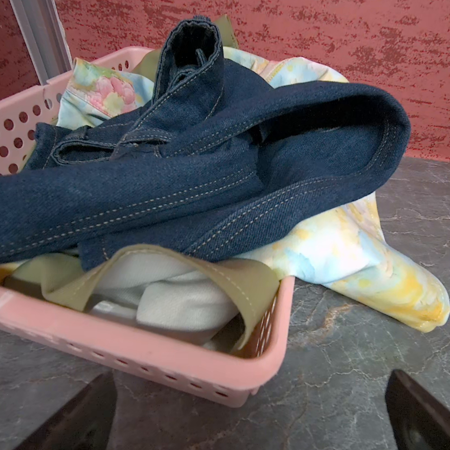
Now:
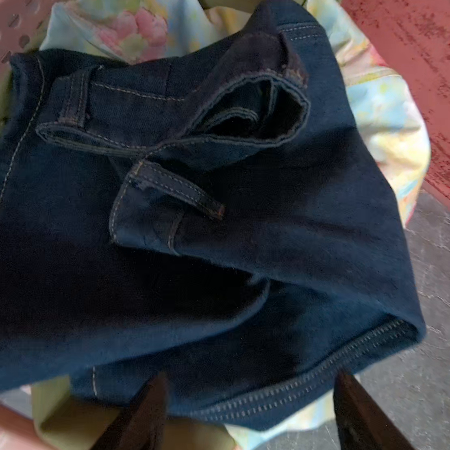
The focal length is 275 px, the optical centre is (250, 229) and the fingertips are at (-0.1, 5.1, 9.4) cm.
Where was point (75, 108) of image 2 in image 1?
[77, 133]
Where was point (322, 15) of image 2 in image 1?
[231, 56]
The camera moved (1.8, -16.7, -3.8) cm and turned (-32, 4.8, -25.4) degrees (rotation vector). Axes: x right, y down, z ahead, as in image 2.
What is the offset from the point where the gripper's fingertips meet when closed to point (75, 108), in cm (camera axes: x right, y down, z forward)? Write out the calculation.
Match in image 1: (77, 133)
Lens distortion: small
Corrected for the turn = (77, 133) rotated by (32, -4.8, 25.4) degrees = (62, -287)
Disparity in y = -287 - 108 = -395 px
Pixels from centre = -287 - 229 = -516 px
Depth = (focal length * move down - pixels from centre * move ahead) / disparity = (275 * (-16.7) - (-516) * (-3.8)) / (-395) = (-4592.5 - 1960.8) / (-395) = -6553.3 / (-395) = 16.6 cm
Right of the camera: about -10.6 cm
Down from the camera: about -6.8 cm
From the fingertips = (right, down, depth) - fingertips = (-10.6, -6.8, 16.6) - (-0.1, 5.1, 9.4) = (-10.5, -11.9, 7.2) cm
Is that point where the fingertips would close? no
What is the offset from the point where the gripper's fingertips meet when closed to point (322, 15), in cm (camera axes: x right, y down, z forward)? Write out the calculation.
Match in image 1: (231, 56)
Lens distortion: small
Corrected for the turn = (231, 56) rotated by (32, -4.8, 25.4) degrees = (381, -314)
Disparity in y = -314 - 15 = -329 px
Pixels from centre = -314 - 229 = -543 px
Depth = (focal length * move down - pixels from centre * move ahead) / disparity = (275 * (-16.7) - (-543) * (-3.8)) / (-329) = (-4592.5 - 2063.4) / (-329) = -6655.9 / (-329) = 20.2 cm
Right of the camera: about 5.3 cm
Down from the camera: about -14.8 cm
From the fingertips = (right, down, depth) - fingertips = (5.3, -14.8, 20.2) - (-0.1, 5.1, 9.4) = (5.4, -19.9, 10.8) cm
Is that point where the fingertips would close? no
